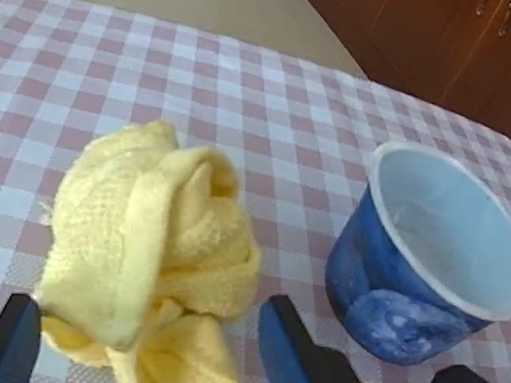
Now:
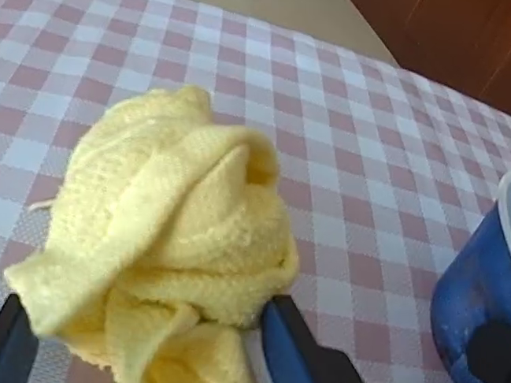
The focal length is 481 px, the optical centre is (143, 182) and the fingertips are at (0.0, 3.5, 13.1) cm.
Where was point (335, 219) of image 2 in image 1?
[295, 205]
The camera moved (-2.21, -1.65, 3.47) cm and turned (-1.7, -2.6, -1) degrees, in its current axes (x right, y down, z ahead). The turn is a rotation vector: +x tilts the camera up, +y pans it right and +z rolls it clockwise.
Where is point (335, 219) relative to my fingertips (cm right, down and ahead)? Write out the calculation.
Match in image 1: (295, 205)
Lens distortion: too large to triangulate
Depth ≈ 17.7 cm
Right of the camera ≈ 7.5 cm
Down from the camera ≈ 1.4 cm
Offset = (right, down, depth) − fingertips = (7.5, 1.4, 17.7) − (0.0, 3.5, 13.1) = (7.5, -2.1, 4.6) cm
Between the fingers? no
